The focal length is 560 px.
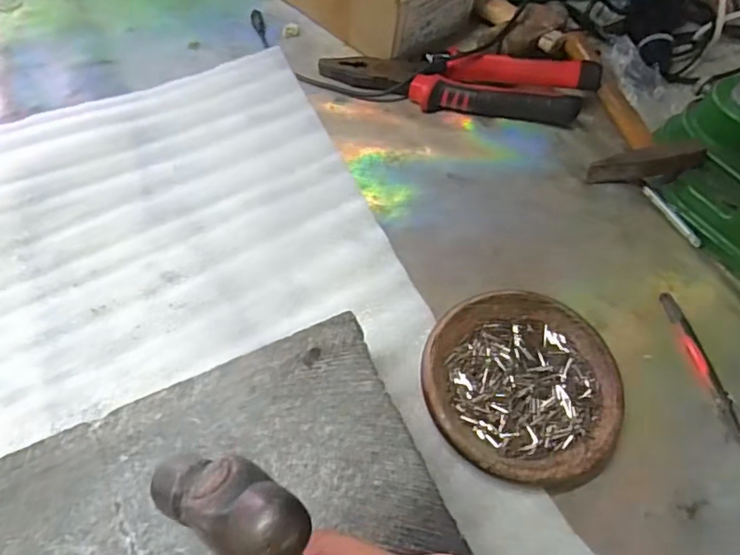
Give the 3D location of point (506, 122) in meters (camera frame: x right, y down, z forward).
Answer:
(0.112, -0.127, 0.464)

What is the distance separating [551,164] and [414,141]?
4.23 inches

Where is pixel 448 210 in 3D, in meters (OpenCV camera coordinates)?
(0.057, -0.048, 0.408)

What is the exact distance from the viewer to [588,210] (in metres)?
0.422

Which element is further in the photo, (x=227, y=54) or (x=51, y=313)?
(x=227, y=54)

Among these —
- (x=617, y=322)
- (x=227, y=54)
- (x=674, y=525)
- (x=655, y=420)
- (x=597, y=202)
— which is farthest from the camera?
(x=227, y=54)

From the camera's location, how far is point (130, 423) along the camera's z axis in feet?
0.809

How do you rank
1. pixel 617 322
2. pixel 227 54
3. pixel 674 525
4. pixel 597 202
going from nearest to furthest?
pixel 674 525, pixel 617 322, pixel 597 202, pixel 227 54

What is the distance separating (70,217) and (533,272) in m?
0.311

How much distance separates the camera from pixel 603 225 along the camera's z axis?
0.417 meters

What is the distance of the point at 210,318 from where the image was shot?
1.117 feet

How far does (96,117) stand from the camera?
41.4cm

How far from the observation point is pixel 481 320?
13.72 inches

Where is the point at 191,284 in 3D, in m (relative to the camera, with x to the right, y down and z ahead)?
(-0.112, 0.004, 0.352)

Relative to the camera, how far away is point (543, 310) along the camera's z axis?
0.355 meters

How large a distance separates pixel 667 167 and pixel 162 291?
379mm

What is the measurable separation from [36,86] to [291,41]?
0.211m

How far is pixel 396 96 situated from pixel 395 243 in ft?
0.502

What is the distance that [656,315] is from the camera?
14.55 inches

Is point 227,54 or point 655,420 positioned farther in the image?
point 227,54

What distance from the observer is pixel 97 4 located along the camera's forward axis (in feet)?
1.690

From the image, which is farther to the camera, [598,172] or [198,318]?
[598,172]

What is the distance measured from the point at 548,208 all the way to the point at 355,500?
27.0cm
